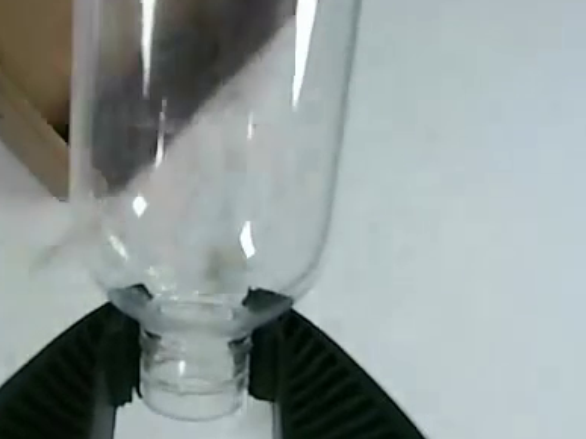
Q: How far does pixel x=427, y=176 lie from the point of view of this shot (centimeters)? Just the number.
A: 37.1
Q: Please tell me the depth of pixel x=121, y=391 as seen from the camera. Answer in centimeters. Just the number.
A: 11.8
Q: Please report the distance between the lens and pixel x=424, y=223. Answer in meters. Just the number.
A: 0.366
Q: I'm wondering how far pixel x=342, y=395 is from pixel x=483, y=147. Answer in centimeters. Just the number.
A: 31.1
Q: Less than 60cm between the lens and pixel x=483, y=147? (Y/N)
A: Y
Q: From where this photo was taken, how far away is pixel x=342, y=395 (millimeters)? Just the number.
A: 110
